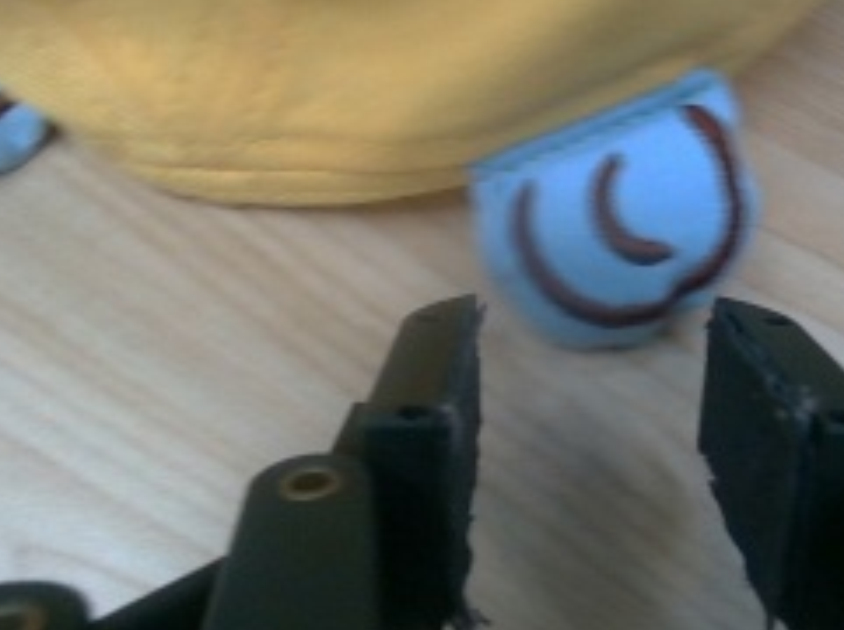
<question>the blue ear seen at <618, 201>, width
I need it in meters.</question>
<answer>0.040 meters</answer>
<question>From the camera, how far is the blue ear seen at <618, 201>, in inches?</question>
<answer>4.4 inches</answer>
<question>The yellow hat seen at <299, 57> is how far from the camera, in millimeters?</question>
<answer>112 millimeters</answer>
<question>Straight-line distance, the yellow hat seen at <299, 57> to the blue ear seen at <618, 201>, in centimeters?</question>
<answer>5.2 centimeters</answer>
